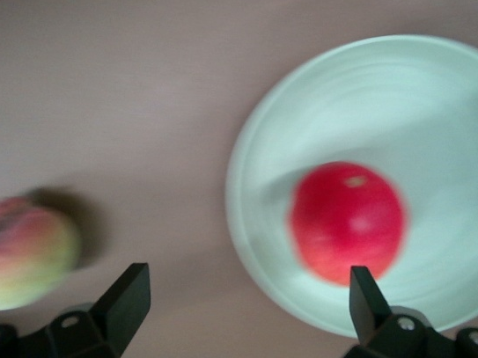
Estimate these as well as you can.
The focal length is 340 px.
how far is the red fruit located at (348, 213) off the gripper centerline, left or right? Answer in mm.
58 millimeters right to line up with the red fruit located at (348, 213).
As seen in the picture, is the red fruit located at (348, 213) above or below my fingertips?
The red fruit located at (348, 213) appears above the fingertips in the picture.
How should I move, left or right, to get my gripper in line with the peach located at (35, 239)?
I'm going with left.
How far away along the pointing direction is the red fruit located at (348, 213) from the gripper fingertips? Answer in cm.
About 5.3 centimeters, forward only.
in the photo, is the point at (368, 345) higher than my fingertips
No.
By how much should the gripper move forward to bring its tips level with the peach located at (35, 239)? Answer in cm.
Something like 7.1 centimeters.
